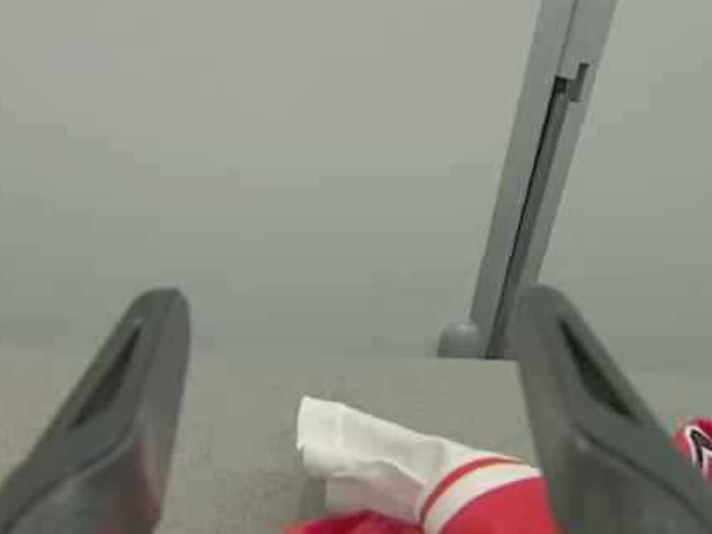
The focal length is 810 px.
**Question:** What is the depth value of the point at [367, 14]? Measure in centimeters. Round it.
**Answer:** Approx. 66cm

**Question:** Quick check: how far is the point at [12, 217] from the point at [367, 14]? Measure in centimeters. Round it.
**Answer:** Approx. 34cm

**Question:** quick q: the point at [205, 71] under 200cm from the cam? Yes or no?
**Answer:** Yes

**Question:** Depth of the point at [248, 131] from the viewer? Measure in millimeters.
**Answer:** Approx. 682mm

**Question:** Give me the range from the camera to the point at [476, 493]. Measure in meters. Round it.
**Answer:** Approx. 0.26m

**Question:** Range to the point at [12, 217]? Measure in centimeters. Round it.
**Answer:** Approx. 68cm

